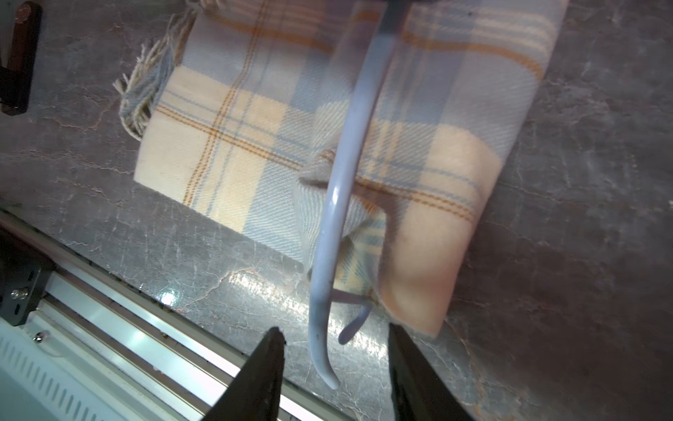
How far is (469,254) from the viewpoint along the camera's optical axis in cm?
18.0

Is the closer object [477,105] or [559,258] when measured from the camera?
[477,105]

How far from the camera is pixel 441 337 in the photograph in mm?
177

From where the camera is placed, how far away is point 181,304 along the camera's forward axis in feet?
0.746

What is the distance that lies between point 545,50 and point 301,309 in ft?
0.796

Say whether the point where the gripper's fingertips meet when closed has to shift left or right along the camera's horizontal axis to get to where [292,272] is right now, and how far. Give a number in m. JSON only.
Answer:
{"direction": "left", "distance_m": 0.036}

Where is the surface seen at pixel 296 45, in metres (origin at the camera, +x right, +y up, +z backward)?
(-0.029, 0.121, -0.191)

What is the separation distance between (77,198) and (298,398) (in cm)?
31.9

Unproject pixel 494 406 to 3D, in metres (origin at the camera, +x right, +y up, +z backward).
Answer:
(0.113, -0.130, -0.164)

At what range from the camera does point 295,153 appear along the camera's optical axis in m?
0.181

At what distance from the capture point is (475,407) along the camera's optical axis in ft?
0.547

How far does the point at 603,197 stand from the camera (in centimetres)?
16.7

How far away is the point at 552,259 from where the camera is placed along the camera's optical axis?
168 millimetres

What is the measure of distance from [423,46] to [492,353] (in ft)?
0.673

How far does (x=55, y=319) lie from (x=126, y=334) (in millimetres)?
95

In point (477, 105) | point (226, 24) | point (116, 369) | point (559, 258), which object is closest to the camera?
point (477, 105)

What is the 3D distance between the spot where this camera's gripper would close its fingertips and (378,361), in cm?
11.3

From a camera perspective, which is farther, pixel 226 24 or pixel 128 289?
pixel 128 289

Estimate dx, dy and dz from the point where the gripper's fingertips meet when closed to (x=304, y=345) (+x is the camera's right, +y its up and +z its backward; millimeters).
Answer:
(-24, -57, -102)

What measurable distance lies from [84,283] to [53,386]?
96 mm

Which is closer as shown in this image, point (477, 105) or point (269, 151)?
point (477, 105)

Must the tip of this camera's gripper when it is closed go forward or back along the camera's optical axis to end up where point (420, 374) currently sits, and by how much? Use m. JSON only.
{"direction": "back", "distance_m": 0.027}

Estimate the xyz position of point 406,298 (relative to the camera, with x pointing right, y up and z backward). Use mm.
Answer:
(40, -46, -129)

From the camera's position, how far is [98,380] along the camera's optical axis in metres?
0.233

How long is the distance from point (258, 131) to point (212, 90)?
0.185 ft

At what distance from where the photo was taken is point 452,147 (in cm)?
14.0

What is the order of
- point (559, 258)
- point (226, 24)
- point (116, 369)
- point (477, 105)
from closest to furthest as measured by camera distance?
point (477, 105), point (559, 258), point (226, 24), point (116, 369)
